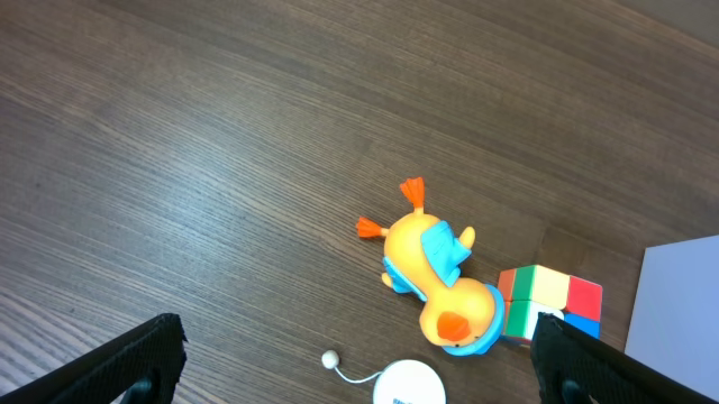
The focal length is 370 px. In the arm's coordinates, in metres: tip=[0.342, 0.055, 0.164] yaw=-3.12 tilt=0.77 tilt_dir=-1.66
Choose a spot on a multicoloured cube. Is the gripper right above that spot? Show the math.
Multicoloured cube: at (540, 291)
Going straight down, the gripper lands at: (330, 323)
Error right in the picture: about 0.136 m
Error up in the picture: about 0.022 m
Picture right, in the arm's axes = (cos(yaw), sin(yaw)) = (cos(-3.12), sin(-3.12)) = (-1.000, -0.022)
Picture up, in the arm's axes = (-sin(yaw), cos(yaw)) = (0.022, -1.000)
Move = error right * picture right + error up * picture up = 0.136 * (-1.000, -0.022) + 0.022 * (0.022, -1.000) = (-0.136, -0.025) m
Target = tip + move = (0.342, 0.055) + (-0.136, -0.025) = (0.206, 0.030) m
Distance to move = sqrt((-0.136)^2 + (-0.025)^2) = 0.138 m
Lined up (within 0.02 m)? 0.138 >= 0.02, so no
